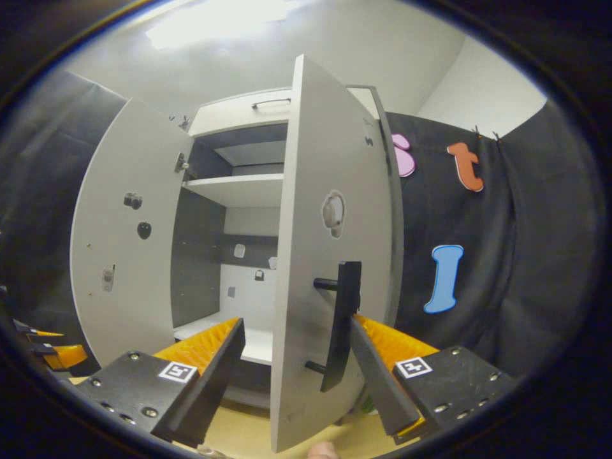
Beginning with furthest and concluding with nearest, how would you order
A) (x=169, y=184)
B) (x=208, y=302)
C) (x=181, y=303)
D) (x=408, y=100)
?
1. (x=408, y=100)
2. (x=208, y=302)
3. (x=181, y=303)
4. (x=169, y=184)

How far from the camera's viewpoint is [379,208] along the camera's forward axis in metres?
0.302

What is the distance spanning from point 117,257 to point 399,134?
0.999m

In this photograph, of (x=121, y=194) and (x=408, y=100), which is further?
(x=408, y=100)

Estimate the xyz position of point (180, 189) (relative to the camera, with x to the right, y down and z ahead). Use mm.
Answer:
(-314, -119, 438)

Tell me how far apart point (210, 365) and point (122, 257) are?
1.065 feet

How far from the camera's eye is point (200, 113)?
1.473ft

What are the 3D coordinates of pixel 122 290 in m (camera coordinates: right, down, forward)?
(-0.324, 0.121, 0.237)

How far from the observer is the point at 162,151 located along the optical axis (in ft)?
1.090

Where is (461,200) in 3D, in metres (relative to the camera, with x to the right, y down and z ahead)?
(0.630, -0.136, 0.642)

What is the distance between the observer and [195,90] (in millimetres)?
730

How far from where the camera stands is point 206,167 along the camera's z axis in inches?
20.93

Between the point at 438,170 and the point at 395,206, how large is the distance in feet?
1.767

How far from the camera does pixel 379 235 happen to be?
0.291 metres

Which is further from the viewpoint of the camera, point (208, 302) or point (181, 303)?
point (208, 302)

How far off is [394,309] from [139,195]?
0.527m

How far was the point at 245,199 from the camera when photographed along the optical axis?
60.1 centimetres

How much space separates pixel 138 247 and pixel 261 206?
463 millimetres

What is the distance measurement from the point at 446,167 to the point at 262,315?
97.3 cm

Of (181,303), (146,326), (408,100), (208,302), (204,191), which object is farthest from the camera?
(408,100)

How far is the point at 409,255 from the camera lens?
0.682 m

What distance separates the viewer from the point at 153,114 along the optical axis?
269 millimetres

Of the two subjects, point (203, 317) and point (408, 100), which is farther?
point (408, 100)
